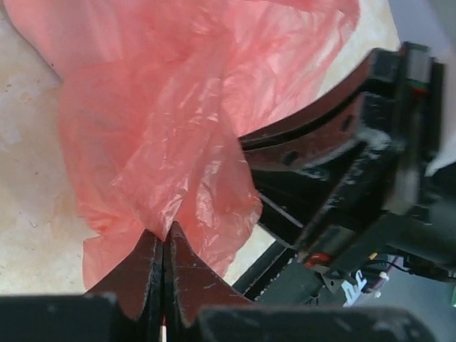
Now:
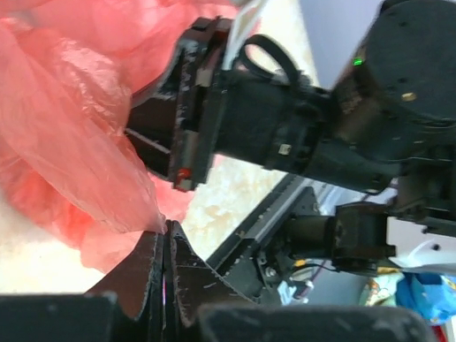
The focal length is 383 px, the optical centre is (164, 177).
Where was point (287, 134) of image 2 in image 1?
moved
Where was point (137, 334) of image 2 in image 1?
on the gripper
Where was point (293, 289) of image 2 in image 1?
[363, 282]
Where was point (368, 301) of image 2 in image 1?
out of view
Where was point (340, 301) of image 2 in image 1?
[427, 291]
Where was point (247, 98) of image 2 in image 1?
moved
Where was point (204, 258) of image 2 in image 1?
[250, 263]
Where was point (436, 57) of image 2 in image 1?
moved
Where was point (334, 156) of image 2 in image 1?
moved
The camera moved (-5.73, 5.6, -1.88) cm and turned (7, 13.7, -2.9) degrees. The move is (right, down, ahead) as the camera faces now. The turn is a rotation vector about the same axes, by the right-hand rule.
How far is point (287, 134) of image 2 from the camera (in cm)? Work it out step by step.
Same point in image 1: it moved, so can't triangulate
Depth by eye ≈ 22.1 cm
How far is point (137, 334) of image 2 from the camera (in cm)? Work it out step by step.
Same point in image 1: it moves with the camera, so can't triangulate
Depth by eye ≈ 4.4 cm
